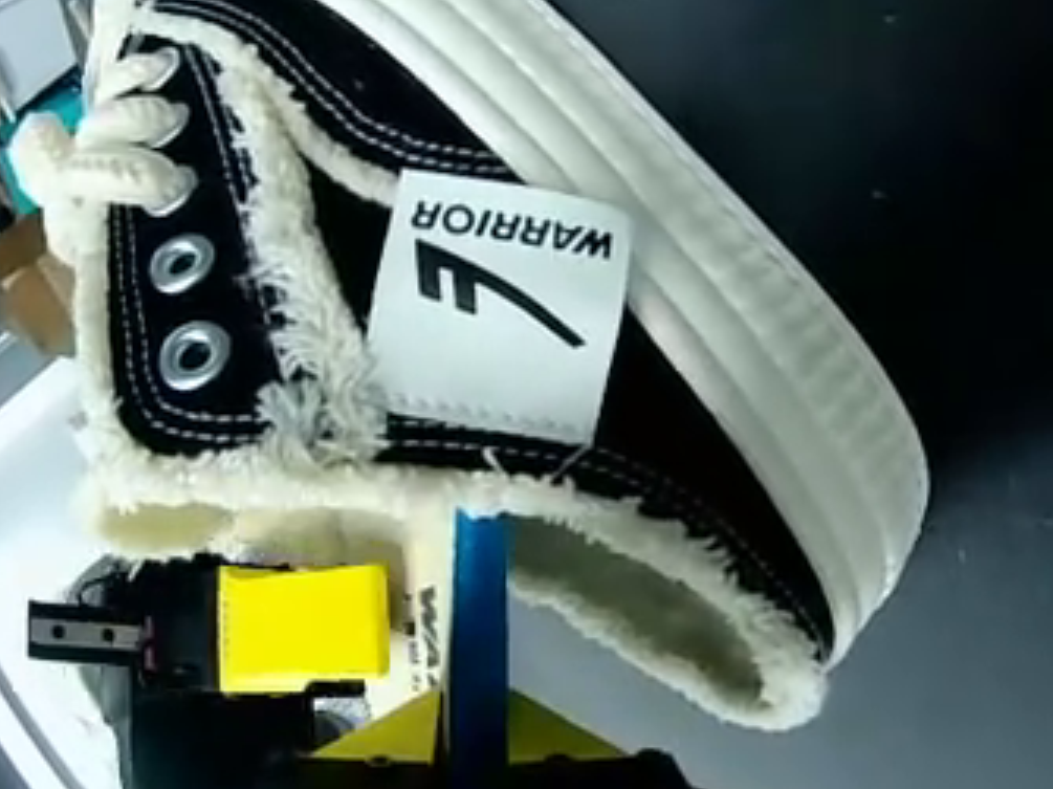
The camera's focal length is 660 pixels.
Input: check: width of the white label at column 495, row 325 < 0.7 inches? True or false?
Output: False.
